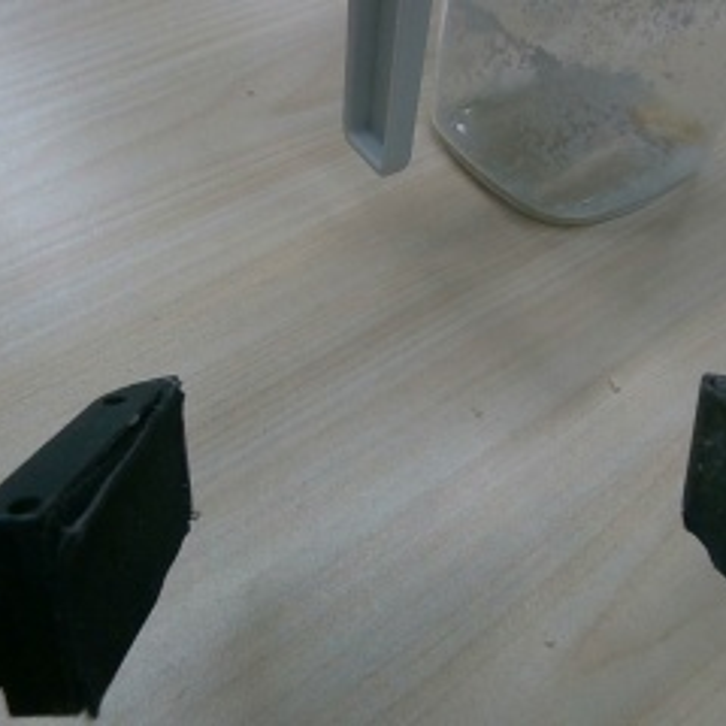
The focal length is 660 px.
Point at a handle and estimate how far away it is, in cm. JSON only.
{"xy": [370, 77], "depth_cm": 15.7}
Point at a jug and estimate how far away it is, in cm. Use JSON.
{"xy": [621, 134], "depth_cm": 20.2}
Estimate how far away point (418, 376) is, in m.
0.154
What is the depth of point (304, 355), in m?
0.157
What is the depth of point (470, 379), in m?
0.153
